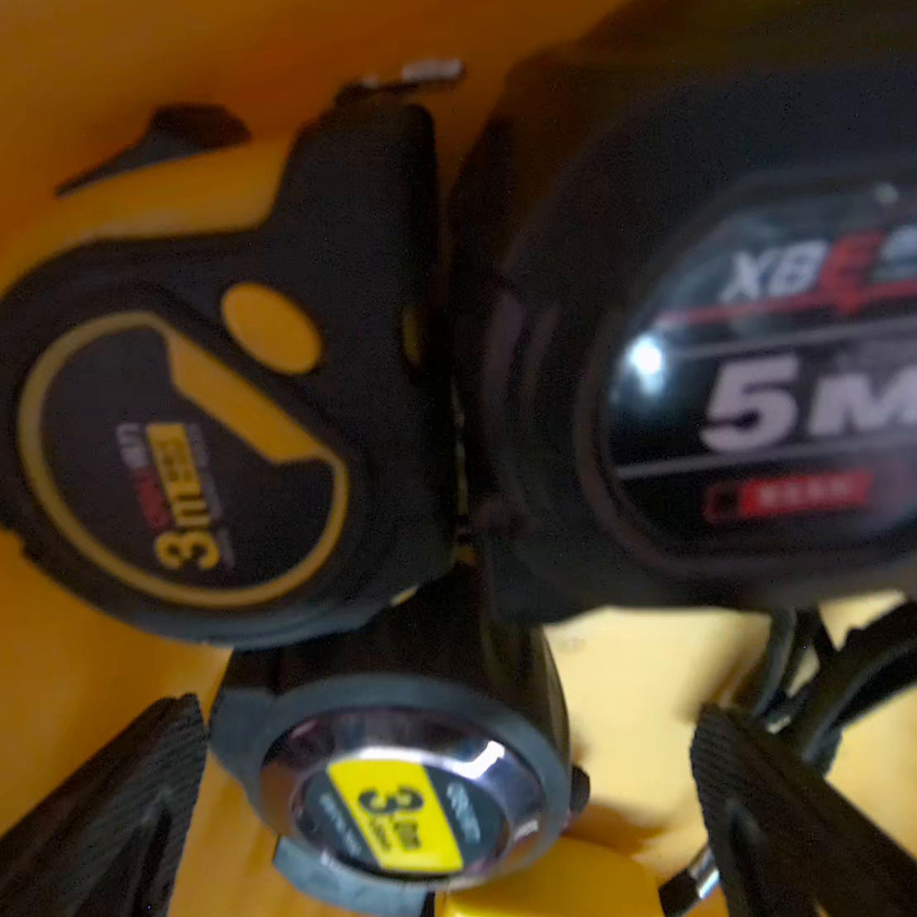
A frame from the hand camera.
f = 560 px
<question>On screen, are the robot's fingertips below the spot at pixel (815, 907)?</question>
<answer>No.</answer>
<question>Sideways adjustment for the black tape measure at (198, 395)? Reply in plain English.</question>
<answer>Probably 2.8 centimeters left.</answer>
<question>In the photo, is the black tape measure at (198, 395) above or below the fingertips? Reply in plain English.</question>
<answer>In the photo, the black tape measure at (198, 395) is above the fingertips.</answer>
